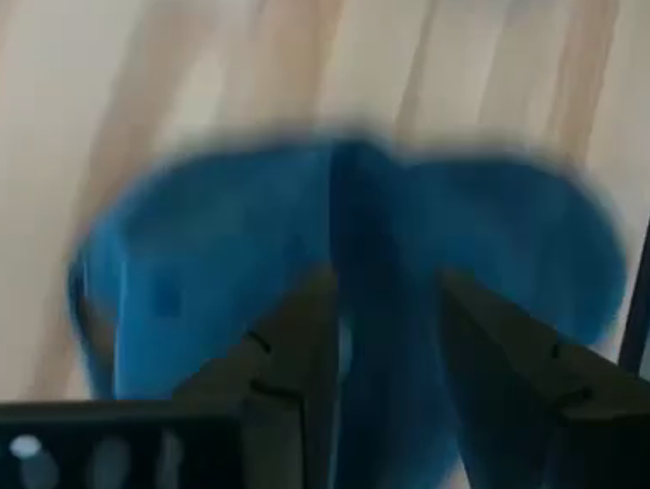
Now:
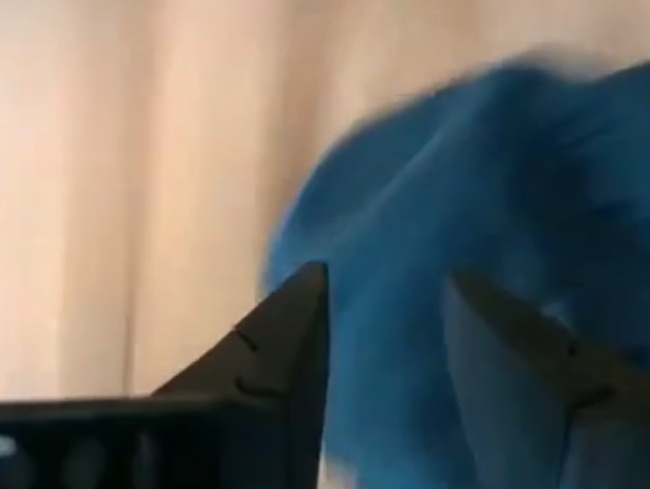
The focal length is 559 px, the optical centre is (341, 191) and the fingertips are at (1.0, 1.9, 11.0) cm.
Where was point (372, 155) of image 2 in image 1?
[213, 178]
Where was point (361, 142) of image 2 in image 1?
[205, 165]
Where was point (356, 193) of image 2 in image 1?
[190, 206]
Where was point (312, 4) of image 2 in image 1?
[166, 31]
